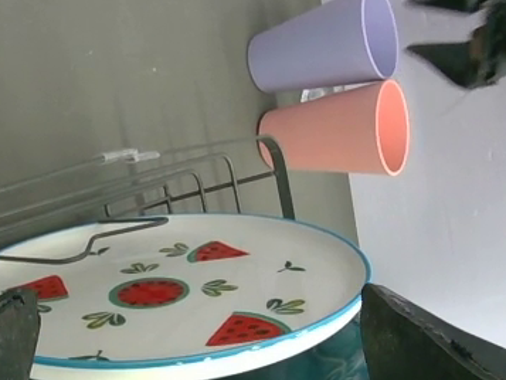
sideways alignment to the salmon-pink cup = 13.8 cm to the right
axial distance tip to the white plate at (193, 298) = 6.5 cm
